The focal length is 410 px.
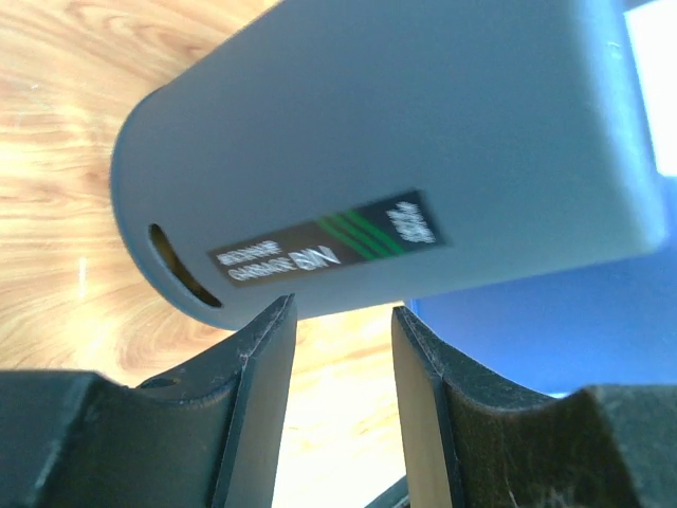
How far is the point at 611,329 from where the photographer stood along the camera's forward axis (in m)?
0.34

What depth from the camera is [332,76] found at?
15.1cm

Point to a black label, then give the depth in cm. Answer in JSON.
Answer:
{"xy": [323, 246], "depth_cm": 18.6}

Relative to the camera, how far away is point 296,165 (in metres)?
0.17

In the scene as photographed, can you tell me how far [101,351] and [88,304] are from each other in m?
0.03

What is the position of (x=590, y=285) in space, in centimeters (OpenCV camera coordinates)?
(20.8, 2.3, 34.6)

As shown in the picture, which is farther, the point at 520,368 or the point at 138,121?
the point at 520,368

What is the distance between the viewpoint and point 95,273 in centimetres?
22.7

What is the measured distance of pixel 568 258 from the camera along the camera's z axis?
160mm

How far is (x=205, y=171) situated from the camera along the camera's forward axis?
0.20 meters

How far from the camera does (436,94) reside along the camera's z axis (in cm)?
13.7

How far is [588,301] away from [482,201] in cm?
26.3

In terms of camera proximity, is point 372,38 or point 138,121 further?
point 138,121

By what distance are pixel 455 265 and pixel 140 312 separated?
0.18m

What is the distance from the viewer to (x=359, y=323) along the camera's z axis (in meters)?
0.39

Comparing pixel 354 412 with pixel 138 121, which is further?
pixel 354 412

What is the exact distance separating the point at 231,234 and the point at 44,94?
134 mm

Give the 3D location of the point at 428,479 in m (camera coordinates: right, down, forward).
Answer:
(0.016, 0.042, 0.078)
